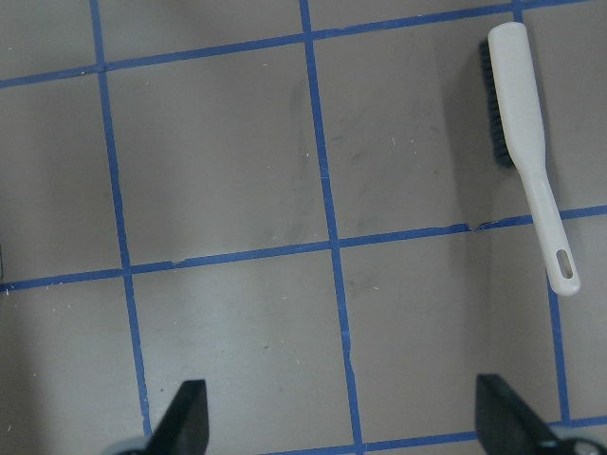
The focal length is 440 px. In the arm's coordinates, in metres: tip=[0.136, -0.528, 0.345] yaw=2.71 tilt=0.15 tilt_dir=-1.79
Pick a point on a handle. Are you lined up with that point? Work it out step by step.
Handle: pixel (563, 277)
Where the gripper would land: (328, 291)
Error right in the image ~ 0.218 m
Error up in the image ~ 0.019 m
Image right, in the arm's axes = (cos(yaw), sin(yaw)) = (cos(2.71), sin(2.71)) = (-0.908, 0.418)
Image up, in the arm's axes = (-sin(yaw), cos(yaw)) = (-0.418, -0.908)
Move = error right * image right + error up * image up = 0.218 * (-0.908, 0.418) + 0.019 * (-0.418, -0.908) = (-0.206, 0.074) m
Target = tip + move = (0.136, -0.528) + (-0.206, 0.074) = (-0.070, -0.454) m
Distance to move = sqrt((-0.206)**2 + 0.074**2) = 0.219 m
Lined up (within 0.02 m)? 0.219 >= 0.02, so no
